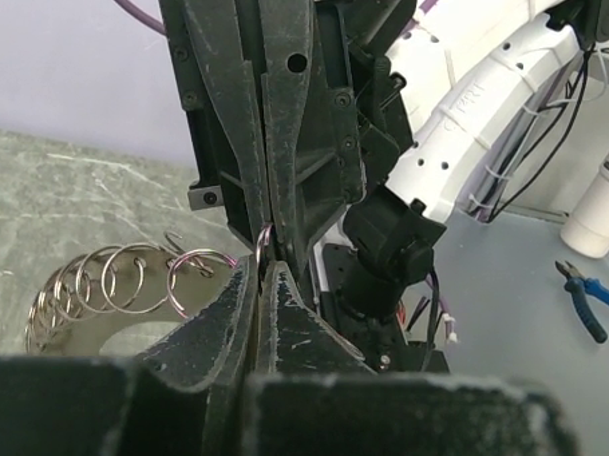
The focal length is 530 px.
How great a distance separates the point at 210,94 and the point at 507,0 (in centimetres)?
27.6

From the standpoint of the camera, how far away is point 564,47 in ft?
1.398

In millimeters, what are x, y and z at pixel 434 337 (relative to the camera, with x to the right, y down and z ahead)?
(137, 116, 563)

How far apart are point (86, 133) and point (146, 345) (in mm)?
402

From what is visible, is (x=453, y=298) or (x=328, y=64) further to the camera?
(x=453, y=298)

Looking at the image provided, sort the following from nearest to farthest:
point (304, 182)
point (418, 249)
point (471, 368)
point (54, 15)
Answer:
1. point (304, 182)
2. point (418, 249)
3. point (471, 368)
4. point (54, 15)

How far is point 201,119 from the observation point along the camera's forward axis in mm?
222

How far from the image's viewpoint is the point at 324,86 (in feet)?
0.678

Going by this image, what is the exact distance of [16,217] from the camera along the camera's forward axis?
21.30 inches

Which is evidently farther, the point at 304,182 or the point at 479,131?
the point at 479,131

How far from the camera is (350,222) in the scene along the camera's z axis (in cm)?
50.6

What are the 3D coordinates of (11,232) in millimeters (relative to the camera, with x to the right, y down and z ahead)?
(-300, 4, 523)

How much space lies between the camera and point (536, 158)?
80.7cm

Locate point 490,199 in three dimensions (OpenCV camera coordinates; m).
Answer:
(0.291, -0.044, 0.828)

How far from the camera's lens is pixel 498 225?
84.4 cm

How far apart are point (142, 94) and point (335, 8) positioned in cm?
55.3

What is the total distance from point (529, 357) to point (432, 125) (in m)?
0.304

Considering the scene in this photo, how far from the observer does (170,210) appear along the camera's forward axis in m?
0.631

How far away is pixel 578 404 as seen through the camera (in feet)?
1.834

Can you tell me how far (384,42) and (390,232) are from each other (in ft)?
0.670

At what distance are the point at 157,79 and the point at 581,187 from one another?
76.3 cm

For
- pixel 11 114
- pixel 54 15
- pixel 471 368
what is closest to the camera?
pixel 471 368
